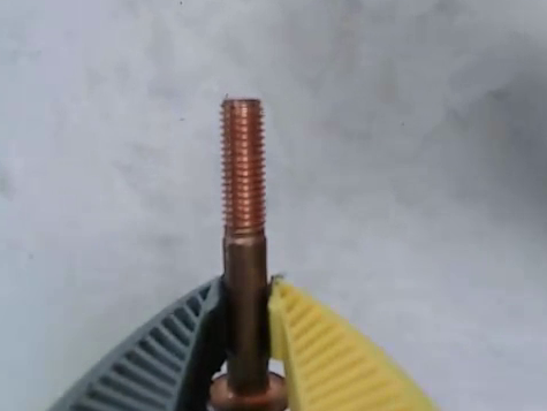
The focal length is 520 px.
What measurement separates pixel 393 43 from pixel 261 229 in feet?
0.389

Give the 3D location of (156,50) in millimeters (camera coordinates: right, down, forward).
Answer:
(-51, -67, 223)

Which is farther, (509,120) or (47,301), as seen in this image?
(47,301)

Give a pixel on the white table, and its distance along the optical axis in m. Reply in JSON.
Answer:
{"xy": [36, 90], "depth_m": 0.239}

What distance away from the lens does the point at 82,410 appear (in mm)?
86

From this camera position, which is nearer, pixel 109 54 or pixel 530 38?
pixel 530 38

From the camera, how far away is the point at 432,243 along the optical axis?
210 millimetres

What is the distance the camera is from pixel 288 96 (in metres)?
0.213

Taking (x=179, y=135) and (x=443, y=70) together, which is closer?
(x=443, y=70)

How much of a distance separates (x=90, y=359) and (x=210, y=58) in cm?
15.8

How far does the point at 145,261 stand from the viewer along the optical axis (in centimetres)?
24.2

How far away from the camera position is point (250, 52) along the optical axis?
214 mm

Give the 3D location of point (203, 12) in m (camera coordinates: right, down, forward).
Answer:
(-0.029, -0.081, 0.215)

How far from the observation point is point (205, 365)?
0.104 metres

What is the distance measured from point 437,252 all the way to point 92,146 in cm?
15.8

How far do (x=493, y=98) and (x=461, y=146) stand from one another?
0.069ft

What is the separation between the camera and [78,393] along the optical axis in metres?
0.089

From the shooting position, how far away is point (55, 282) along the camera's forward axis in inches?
10.03
